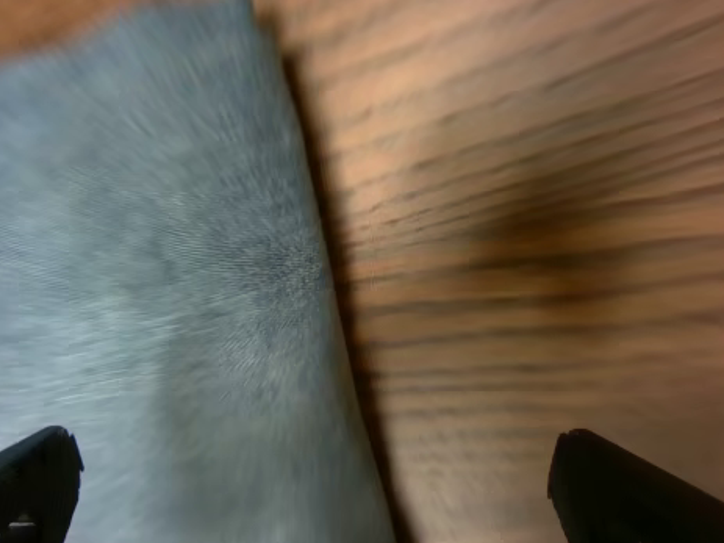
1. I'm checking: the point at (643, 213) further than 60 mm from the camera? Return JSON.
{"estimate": true}
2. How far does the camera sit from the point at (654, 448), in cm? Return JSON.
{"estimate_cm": 13.1}
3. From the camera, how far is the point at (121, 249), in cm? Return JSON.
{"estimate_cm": 14.6}
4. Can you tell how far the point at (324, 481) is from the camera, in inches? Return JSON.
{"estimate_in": 5.8}
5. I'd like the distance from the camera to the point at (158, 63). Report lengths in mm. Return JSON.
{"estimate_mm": 132}
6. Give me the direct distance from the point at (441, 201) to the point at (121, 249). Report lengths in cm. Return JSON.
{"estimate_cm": 9.4}
